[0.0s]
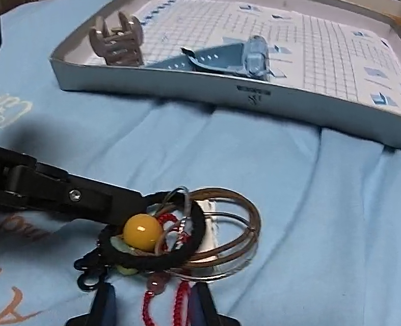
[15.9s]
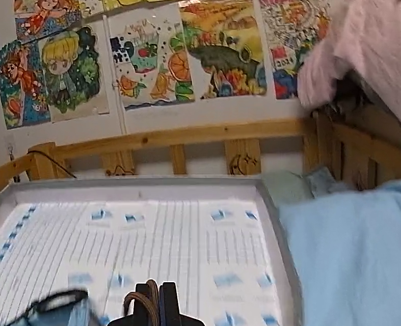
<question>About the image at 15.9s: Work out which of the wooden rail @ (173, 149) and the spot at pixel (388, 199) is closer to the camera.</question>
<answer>The spot at pixel (388, 199)</answer>
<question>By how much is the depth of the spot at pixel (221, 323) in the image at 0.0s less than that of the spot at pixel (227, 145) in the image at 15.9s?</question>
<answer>97.1 centimeters</answer>
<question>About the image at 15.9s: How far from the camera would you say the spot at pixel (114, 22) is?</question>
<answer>103.4 centimeters</answer>
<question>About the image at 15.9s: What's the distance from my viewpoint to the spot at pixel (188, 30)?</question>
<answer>102.5 centimeters</answer>
